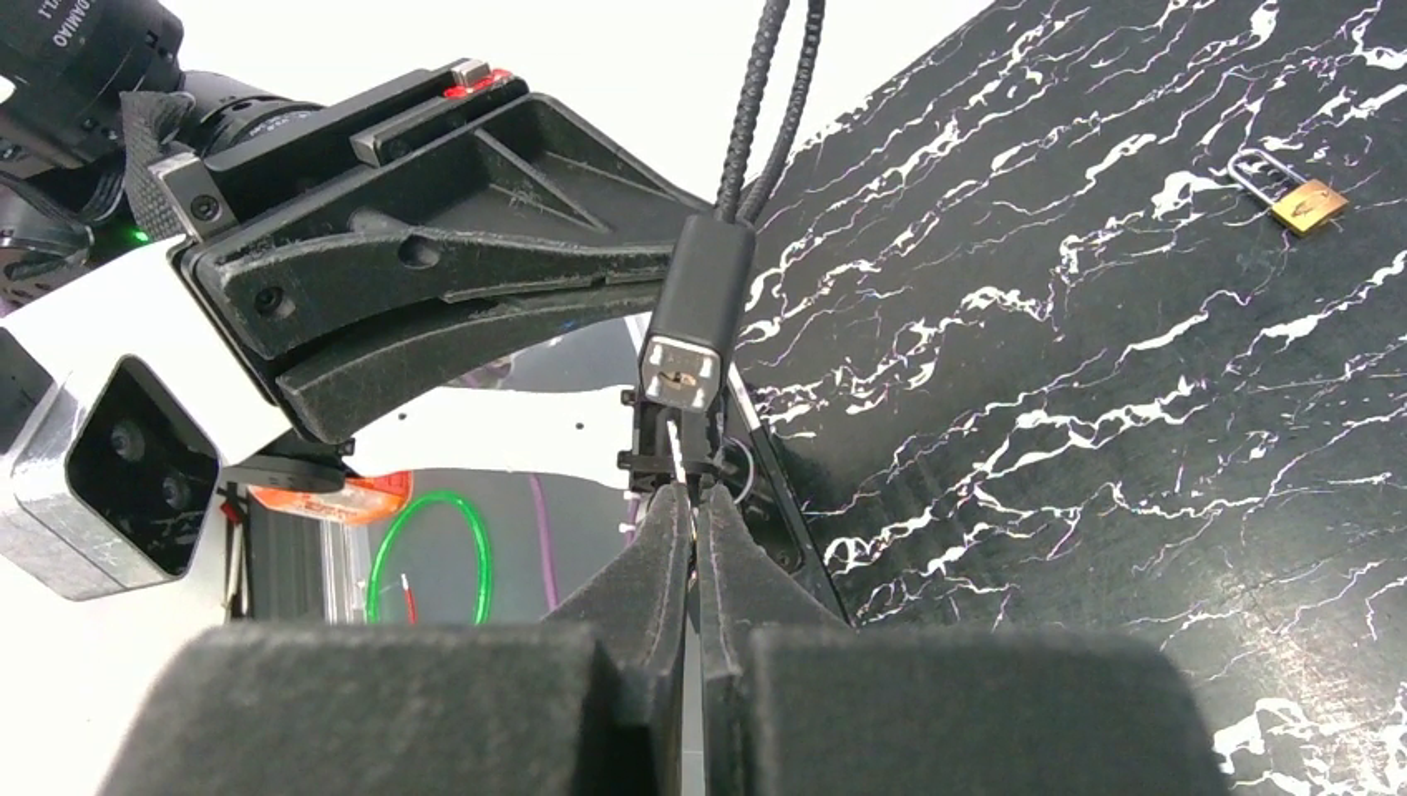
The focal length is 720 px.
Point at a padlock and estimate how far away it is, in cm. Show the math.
Location: (1311, 203)
Edges: (1238, 152), (1327, 221)
Apparent span = sqrt((1327 - 1238)^2 + (221 - 152)^2) = 113 px
Real span ≈ 7.7 cm
Distance = focal length * real span / apparent span = 720 * 7.7 / 113 = 49.1 cm
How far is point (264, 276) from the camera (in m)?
0.154
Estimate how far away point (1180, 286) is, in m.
0.489
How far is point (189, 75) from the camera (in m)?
0.223
